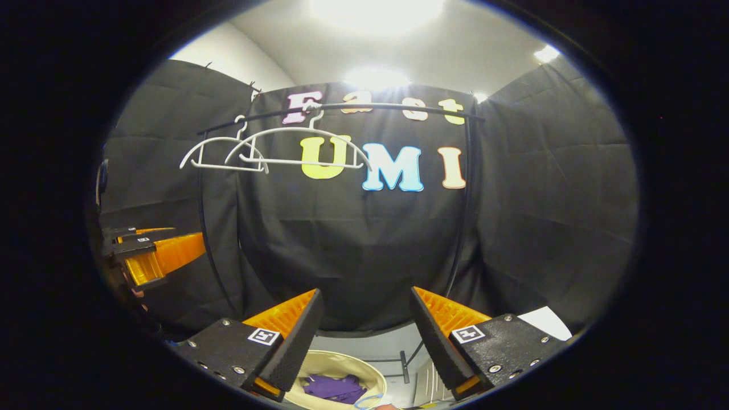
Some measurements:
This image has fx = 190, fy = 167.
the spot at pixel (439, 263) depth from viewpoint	100.9 cm
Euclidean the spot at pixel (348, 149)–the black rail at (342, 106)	61.8 cm
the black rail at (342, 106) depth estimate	38.8 cm
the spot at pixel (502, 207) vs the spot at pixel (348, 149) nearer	the spot at pixel (502, 207)
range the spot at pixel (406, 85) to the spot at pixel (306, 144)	89.7 cm
